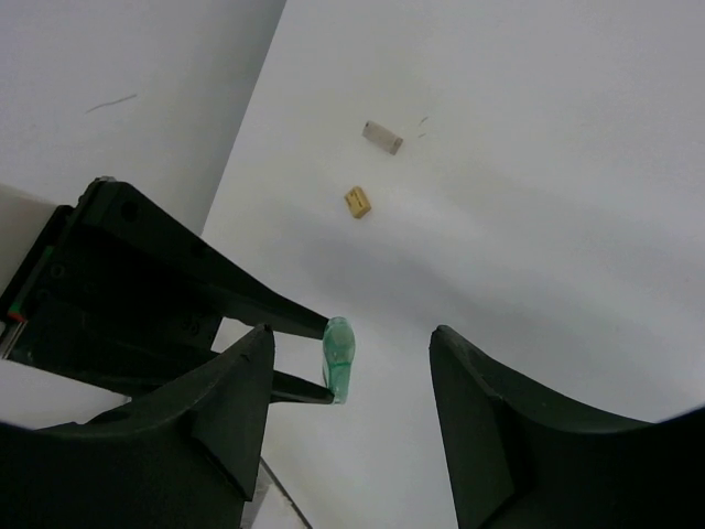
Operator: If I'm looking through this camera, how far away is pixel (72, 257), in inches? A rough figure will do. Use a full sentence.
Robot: In camera coordinates, pixel (72, 257) has a depth of 6 in.
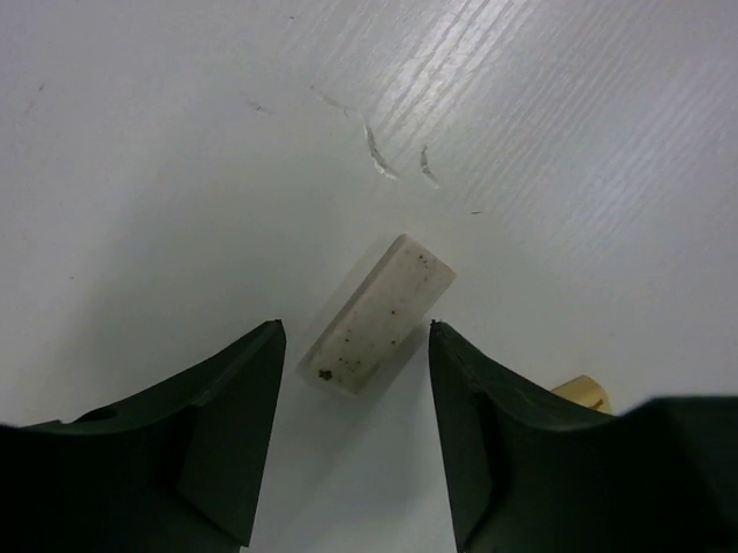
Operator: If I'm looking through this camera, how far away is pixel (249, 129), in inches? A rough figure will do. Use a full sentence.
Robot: In camera coordinates, pixel (249, 129) has a depth of 5 in.
